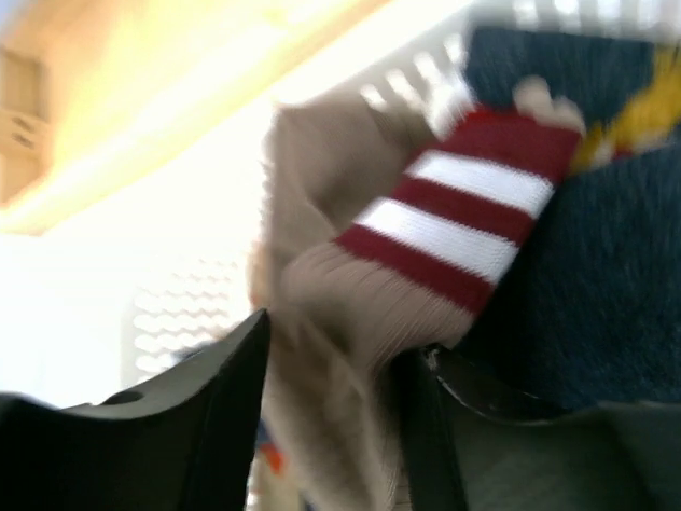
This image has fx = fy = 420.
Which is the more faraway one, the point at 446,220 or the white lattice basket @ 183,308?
white lattice basket @ 183,308

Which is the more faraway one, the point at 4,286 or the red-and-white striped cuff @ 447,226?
point at 4,286

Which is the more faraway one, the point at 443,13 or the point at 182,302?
point at 182,302

